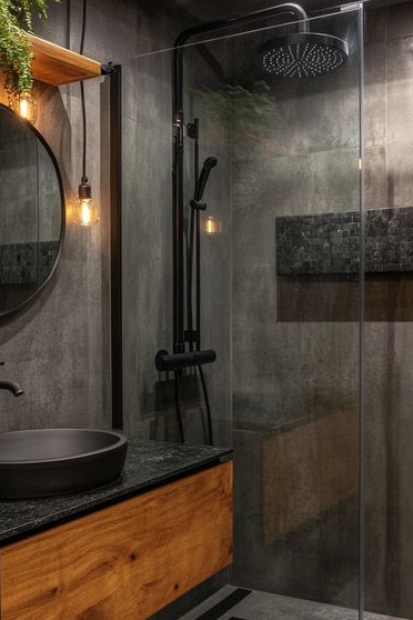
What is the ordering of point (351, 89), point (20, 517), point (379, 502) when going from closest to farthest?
1. point (20, 517)
2. point (351, 89)
3. point (379, 502)

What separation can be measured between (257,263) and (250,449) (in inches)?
25.9

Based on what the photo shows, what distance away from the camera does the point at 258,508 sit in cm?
246

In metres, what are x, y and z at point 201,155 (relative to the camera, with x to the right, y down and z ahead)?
(-0.02, -0.56, 2.56)

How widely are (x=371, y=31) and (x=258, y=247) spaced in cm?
108

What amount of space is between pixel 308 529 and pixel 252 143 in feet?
4.38

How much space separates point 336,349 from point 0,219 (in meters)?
1.16

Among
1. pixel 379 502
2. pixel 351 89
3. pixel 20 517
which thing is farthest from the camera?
pixel 379 502

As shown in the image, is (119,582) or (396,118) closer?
(119,582)

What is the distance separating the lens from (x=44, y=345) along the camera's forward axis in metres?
2.49

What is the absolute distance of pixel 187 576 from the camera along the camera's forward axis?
217 centimetres

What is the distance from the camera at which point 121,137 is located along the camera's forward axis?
273 centimetres

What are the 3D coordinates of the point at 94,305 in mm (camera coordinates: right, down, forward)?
(-420, -19, 2697)

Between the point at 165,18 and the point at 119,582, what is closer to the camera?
the point at 119,582

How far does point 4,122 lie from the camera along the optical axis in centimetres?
231

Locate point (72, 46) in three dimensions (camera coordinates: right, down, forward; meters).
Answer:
(-0.48, -0.95, 2.59)

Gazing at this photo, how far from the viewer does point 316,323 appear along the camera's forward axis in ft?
7.68

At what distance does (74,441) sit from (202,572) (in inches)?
23.0

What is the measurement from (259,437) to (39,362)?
81 centimetres

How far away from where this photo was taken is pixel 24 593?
1629 mm

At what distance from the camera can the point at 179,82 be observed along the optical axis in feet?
8.54

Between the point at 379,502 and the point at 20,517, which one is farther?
the point at 379,502

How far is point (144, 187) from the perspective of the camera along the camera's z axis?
268 cm
